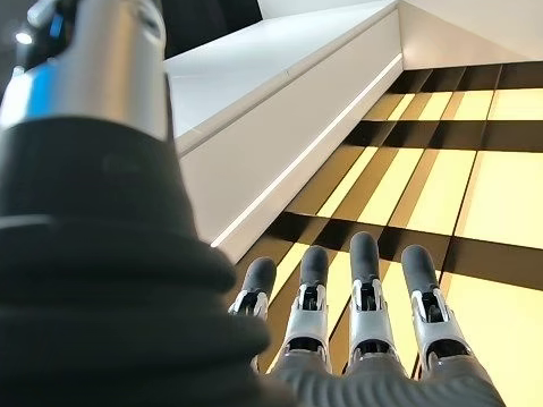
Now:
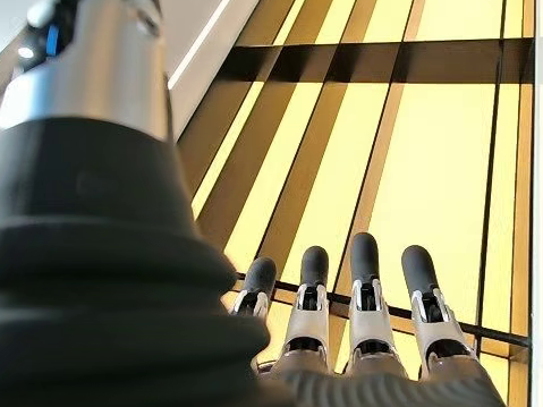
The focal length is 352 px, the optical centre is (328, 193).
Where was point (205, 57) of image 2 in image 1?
[253, 220]
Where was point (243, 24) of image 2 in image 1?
[296, 191]
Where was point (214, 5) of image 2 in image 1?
[273, 176]
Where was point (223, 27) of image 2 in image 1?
[277, 194]
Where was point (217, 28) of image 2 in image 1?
[270, 195]
